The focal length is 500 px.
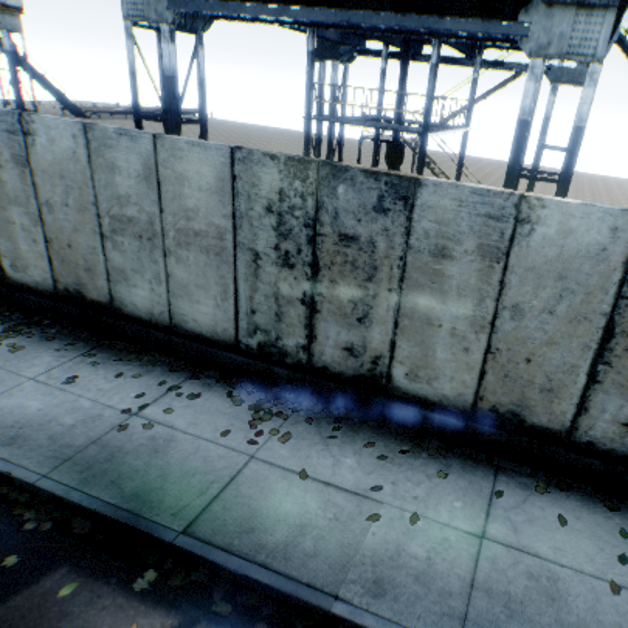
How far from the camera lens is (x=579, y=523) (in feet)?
17.6

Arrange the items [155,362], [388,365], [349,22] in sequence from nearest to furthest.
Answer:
[388,365], [155,362], [349,22]

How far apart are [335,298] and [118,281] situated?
3.83 m

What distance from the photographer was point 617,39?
12.1m

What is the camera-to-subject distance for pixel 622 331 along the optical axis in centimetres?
519

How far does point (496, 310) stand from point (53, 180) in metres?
6.94

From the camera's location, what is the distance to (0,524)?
18.2 ft

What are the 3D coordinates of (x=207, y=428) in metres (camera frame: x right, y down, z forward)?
(-1.41, 1.57, 6.83)

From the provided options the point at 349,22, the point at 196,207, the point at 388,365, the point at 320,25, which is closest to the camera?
the point at 388,365

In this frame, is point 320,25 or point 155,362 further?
point 320,25

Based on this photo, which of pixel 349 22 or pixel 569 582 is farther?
pixel 349 22

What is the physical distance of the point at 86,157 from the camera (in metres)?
7.84

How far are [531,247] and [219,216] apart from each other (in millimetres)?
4142

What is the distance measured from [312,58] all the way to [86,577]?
12428 millimetres

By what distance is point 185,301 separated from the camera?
314 inches

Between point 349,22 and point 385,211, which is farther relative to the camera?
point 349,22

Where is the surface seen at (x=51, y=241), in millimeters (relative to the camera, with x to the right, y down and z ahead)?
(-4231, -1156, 8824)

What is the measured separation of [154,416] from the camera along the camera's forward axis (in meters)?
7.05

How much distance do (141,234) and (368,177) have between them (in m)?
3.76

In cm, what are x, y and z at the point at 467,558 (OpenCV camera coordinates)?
(162, 259, 492)

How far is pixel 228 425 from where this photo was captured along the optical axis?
22.7 ft

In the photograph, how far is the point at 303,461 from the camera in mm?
6269

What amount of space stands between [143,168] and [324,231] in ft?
9.37
